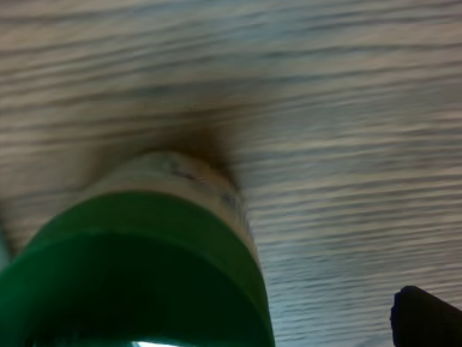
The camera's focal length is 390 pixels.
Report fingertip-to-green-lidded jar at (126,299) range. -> About 0.035 m.
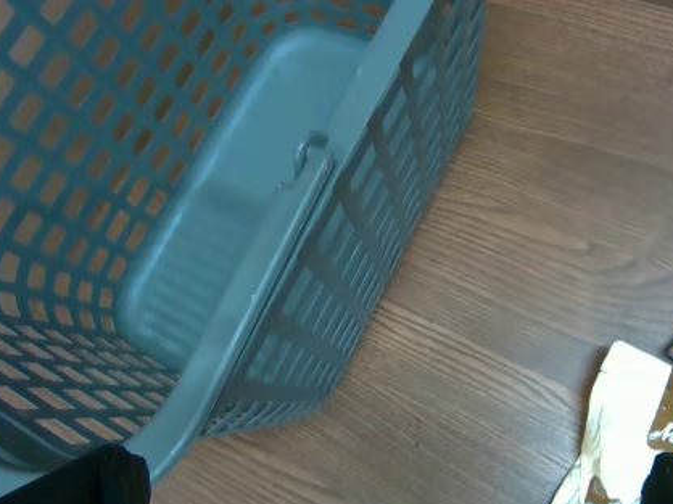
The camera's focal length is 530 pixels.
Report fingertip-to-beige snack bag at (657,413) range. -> About 0.326 m.
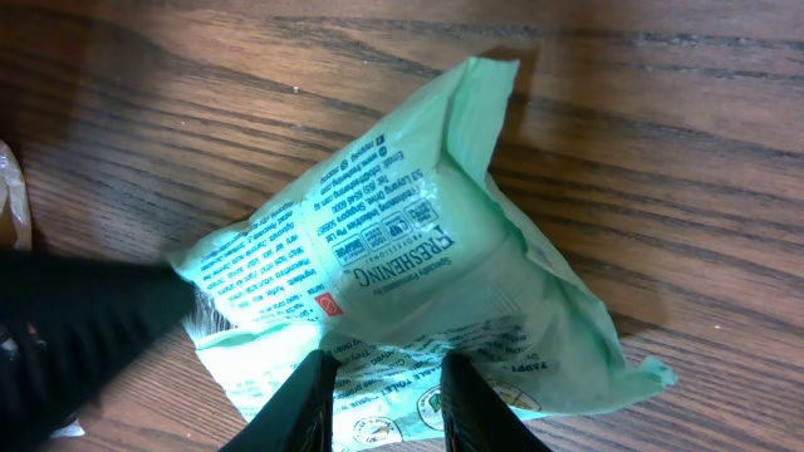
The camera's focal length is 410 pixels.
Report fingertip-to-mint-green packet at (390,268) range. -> About 0.035 m.
